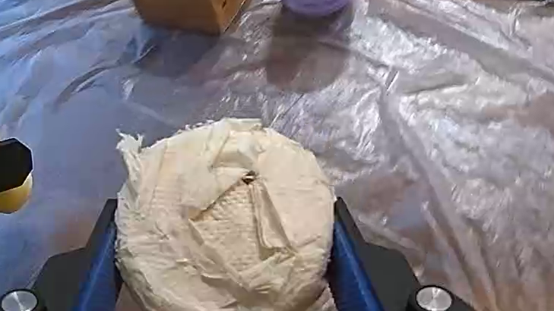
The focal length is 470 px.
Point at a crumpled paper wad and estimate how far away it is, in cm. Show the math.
Position in the image: (225, 228)
Endpoints: (116, 224), (332, 231)
Span in the image = √((332 − 116)² + (231 − 224)²) = 216 px
Real span ≈ 4.9 cm
Distance = focal length × real span ÷ span in the image = 470 × 4.9 ÷ 216 = 10.7 cm
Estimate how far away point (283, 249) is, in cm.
9.6
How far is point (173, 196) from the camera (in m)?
0.10
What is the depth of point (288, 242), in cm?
9.6
